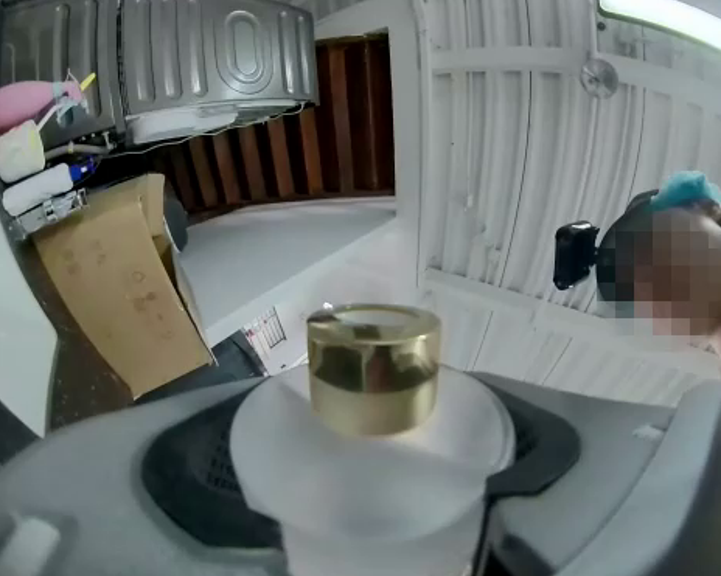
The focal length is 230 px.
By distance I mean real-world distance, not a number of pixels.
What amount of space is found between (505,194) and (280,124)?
194.1 centimetres

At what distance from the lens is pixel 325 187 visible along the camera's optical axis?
2.032 m

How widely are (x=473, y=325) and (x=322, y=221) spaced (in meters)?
1.806

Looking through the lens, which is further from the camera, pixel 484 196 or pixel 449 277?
pixel 449 277

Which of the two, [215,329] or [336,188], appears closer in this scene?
[215,329]

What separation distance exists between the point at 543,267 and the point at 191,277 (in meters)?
2.501

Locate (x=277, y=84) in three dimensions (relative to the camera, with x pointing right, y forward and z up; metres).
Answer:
(-0.379, 0.788, 0.891)

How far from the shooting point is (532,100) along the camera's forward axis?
102.0cm

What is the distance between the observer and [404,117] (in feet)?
4.550

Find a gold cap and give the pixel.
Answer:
(370, 370)

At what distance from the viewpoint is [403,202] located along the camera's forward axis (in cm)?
178.0

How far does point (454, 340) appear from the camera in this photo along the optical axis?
254.0cm

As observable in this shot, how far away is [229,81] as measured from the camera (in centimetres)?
64.3

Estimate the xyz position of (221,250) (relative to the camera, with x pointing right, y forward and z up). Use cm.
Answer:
(-103.1, 158.5, 26.0)

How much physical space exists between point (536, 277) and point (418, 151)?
137.3cm

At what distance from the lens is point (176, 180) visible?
6.296ft

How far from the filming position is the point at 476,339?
234.1 cm

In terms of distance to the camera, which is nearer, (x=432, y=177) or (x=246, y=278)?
(x=246, y=278)
